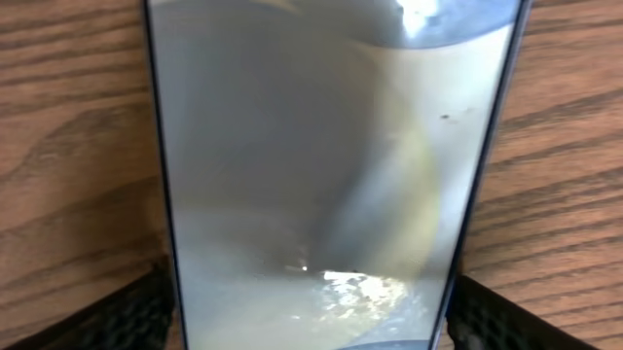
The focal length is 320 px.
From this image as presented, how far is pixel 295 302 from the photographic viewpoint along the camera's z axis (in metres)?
0.086

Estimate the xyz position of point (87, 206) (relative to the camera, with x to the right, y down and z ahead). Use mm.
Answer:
(-61, 8, 85)

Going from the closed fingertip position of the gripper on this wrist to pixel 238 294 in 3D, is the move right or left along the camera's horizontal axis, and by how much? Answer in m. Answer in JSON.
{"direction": "left", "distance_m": 0.019}

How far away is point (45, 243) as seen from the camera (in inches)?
3.56

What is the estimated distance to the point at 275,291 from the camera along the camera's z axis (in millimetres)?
85

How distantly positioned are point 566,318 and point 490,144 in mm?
67

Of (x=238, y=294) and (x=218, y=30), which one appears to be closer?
(x=218, y=30)

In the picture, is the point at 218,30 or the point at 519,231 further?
the point at 519,231

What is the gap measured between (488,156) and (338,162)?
0.038m

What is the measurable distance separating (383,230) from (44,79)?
0.292 feet

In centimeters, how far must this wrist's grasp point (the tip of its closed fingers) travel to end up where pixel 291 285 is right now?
1.2

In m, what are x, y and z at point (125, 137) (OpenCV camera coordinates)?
(-0.046, -0.010, 0.078)

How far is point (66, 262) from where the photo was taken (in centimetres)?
9.3

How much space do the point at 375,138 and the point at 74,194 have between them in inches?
3.17

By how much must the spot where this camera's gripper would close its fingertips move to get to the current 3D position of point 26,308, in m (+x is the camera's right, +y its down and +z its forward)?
(-0.090, 0.009, 0.004)

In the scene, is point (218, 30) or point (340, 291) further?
point (340, 291)

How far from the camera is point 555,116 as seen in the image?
0.075 metres

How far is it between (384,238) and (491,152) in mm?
34

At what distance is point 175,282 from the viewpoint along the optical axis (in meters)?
0.090

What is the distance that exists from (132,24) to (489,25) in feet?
0.251

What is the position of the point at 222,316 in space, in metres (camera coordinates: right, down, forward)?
(-0.025, 0.040, 0.088)

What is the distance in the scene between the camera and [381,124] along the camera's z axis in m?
0.071

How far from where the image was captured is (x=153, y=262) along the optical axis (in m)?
0.092

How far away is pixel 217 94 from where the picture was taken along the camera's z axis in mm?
69
